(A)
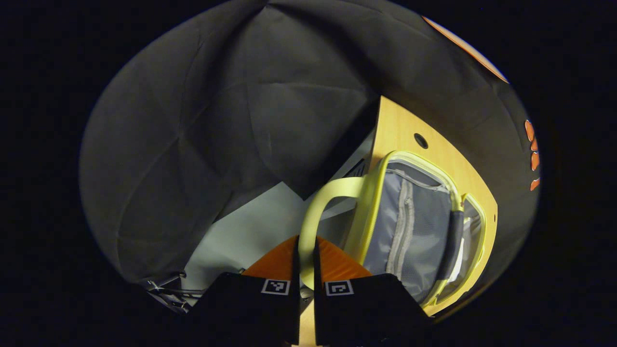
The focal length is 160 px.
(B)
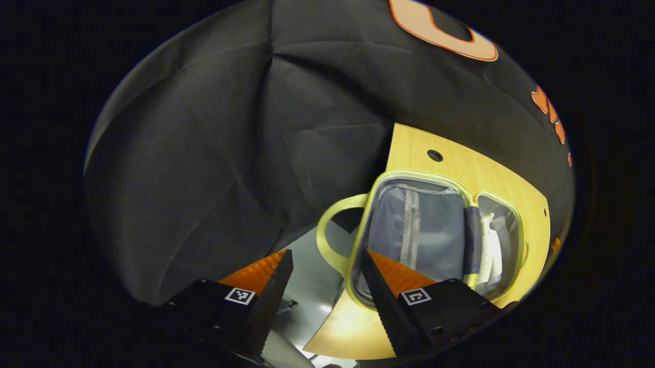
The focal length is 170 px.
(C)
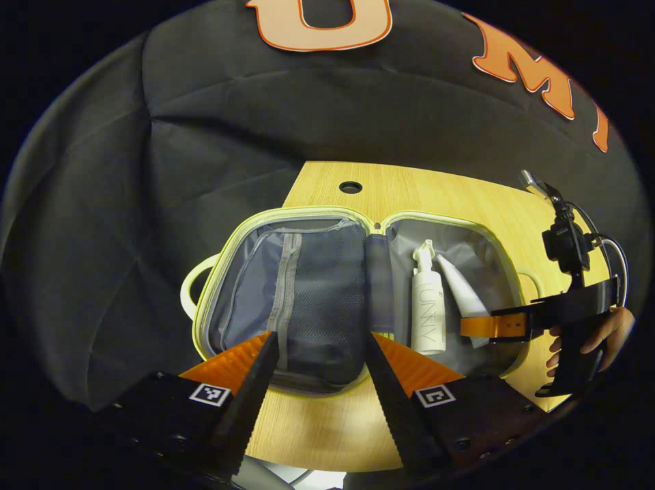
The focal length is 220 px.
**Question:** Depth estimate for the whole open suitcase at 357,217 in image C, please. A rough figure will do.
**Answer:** 35cm

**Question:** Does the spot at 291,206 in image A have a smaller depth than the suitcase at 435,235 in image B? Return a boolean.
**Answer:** False

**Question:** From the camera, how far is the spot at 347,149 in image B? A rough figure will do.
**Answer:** 58cm

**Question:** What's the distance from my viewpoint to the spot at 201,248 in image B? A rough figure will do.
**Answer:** 41cm

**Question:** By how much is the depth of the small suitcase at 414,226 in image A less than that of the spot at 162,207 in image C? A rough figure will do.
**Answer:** 31cm

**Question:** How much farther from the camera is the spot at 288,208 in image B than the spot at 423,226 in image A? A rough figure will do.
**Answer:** 58cm

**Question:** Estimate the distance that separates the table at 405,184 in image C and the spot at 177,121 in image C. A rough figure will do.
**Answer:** 64cm

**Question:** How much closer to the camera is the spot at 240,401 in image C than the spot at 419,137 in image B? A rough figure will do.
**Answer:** 41cm

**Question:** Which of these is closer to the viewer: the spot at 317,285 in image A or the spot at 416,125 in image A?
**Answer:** The spot at 317,285 in image A

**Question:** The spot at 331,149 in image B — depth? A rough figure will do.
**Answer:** 57cm

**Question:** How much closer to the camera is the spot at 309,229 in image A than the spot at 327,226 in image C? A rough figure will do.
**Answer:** 24cm

